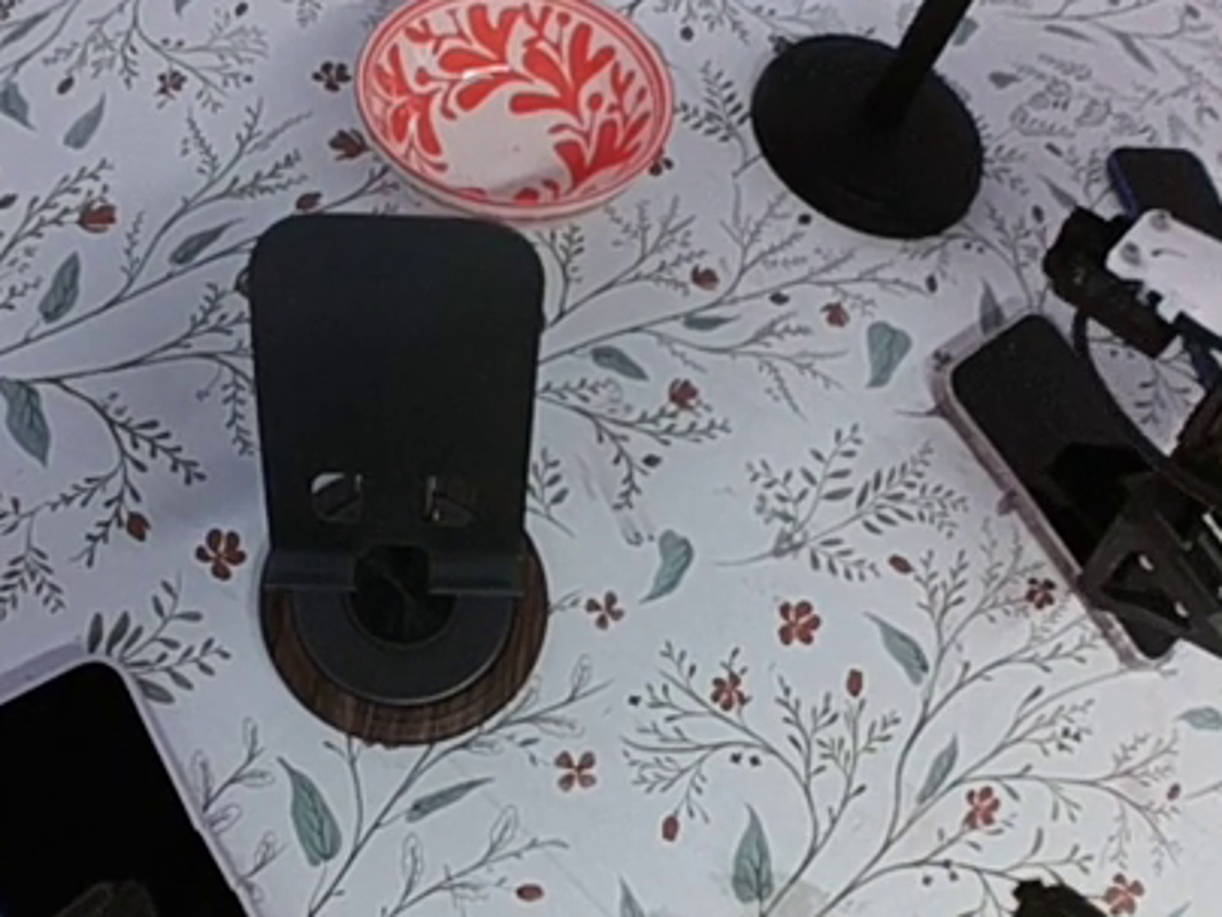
[request] Moving sideways, through which edge could the black phone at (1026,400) leave the frame after the shorter trip: right or left?
[reply] Right.
[request] Which direction, right or left, would you tug the black phone to get it nearer the middle of the image?
[reply] Left.
